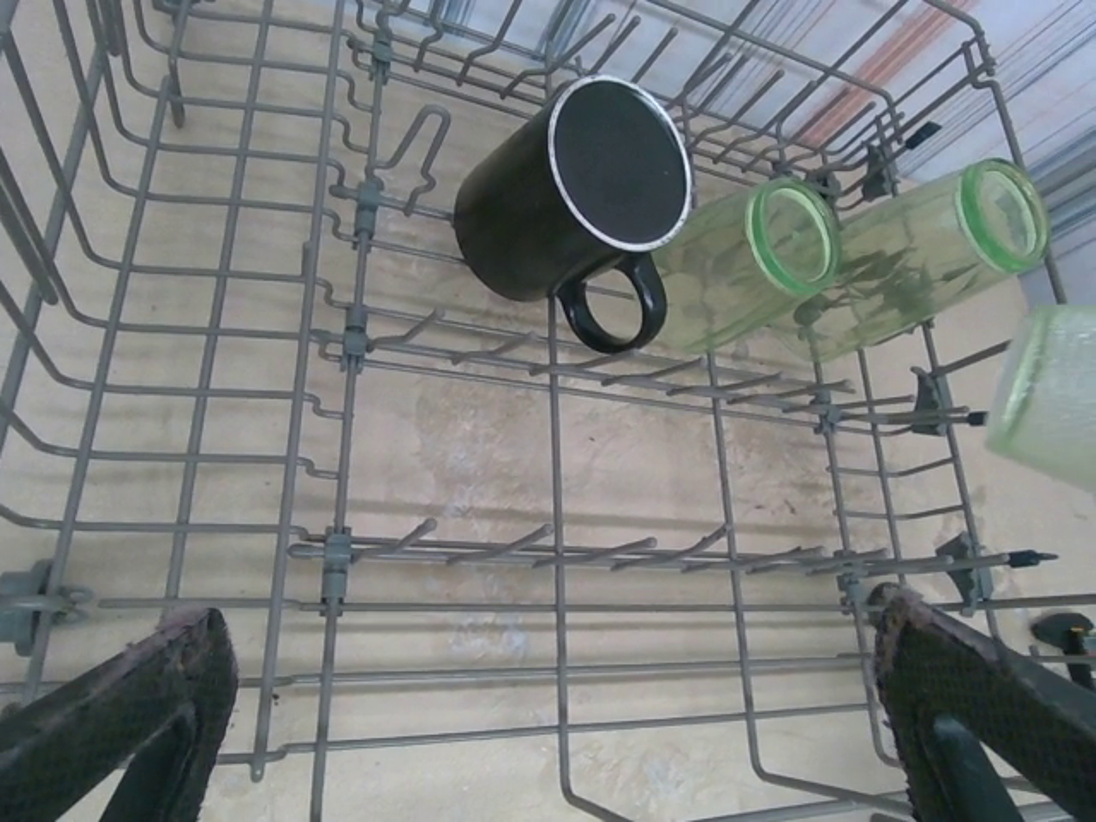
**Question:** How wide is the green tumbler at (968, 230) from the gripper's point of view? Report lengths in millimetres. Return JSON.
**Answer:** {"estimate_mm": 68}

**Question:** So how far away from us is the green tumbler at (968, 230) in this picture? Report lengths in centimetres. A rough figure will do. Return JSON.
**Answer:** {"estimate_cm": 33}

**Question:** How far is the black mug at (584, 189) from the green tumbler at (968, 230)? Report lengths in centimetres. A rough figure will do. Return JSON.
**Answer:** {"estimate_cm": 20}

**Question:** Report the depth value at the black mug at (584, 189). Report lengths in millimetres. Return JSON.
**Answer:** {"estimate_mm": 282}

